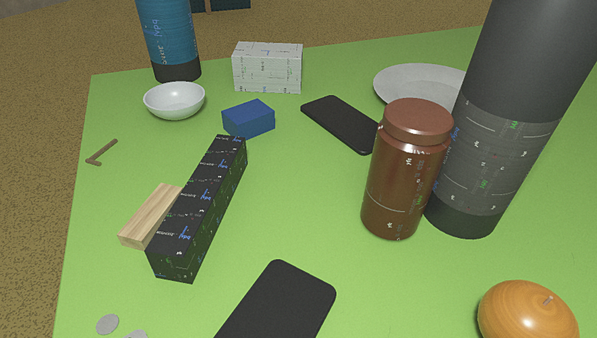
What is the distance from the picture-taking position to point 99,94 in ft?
2.020

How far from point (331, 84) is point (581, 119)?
1.411 ft

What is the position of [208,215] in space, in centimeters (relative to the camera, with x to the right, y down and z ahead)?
(-9.3, 4.7, 35.4)

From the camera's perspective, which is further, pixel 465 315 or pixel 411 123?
pixel 465 315

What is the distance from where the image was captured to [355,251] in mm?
372

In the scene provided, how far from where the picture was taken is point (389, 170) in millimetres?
322

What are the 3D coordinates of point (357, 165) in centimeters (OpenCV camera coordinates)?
(8.2, -0.5, 48.2)

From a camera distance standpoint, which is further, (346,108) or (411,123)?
(346,108)

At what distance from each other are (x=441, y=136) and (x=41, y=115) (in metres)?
2.169

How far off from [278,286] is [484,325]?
178mm

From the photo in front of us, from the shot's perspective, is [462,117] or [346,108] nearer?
[462,117]

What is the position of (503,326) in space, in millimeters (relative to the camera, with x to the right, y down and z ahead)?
(158, 121, 265)

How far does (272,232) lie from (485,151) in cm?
23.0

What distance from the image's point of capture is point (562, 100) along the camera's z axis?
0.275 m

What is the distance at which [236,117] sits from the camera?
19.88 inches

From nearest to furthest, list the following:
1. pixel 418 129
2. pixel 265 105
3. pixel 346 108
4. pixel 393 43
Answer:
1. pixel 418 129
2. pixel 265 105
3. pixel 346 108
4. pixel 393 43

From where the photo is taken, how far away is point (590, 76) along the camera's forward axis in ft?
2.347

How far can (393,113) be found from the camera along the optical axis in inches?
12.20

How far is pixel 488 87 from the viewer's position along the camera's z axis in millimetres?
289

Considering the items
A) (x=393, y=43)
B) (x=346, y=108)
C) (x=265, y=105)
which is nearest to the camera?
(x=265, y=105)

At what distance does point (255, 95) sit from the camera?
0.624 metres

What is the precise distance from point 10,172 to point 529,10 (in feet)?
6.223

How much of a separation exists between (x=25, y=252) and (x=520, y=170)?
1472mm
